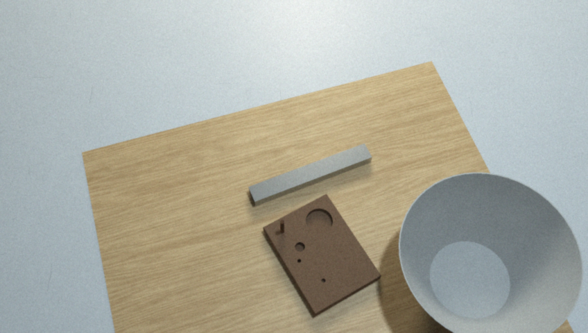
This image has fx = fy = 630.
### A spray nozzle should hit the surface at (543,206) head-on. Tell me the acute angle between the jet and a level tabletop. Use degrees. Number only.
26

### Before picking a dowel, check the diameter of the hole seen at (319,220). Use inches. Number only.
1

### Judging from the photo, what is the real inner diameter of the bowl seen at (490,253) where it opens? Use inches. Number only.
7

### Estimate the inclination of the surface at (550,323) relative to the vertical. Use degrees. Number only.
26

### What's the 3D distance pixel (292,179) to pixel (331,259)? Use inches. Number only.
4

